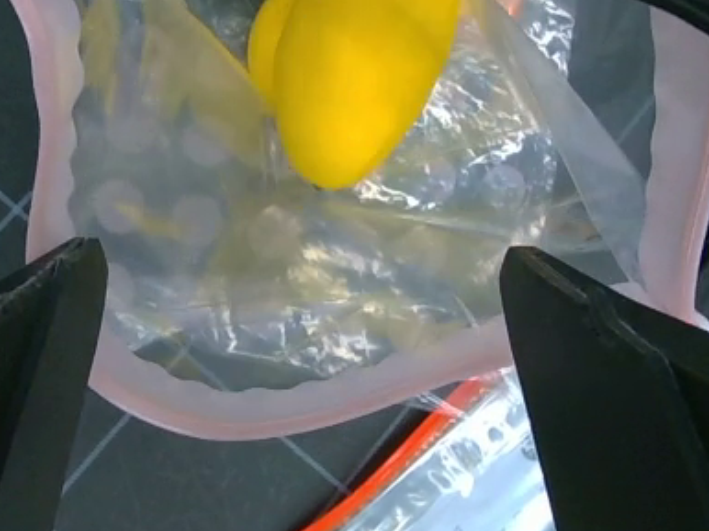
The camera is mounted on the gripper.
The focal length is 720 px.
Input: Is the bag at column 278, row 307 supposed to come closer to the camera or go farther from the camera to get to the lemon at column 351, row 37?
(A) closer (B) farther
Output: A
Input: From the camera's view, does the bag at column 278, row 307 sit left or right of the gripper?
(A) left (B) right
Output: A
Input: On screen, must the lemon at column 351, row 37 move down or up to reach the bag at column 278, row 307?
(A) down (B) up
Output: A
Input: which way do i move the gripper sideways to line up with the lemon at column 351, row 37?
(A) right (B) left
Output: A
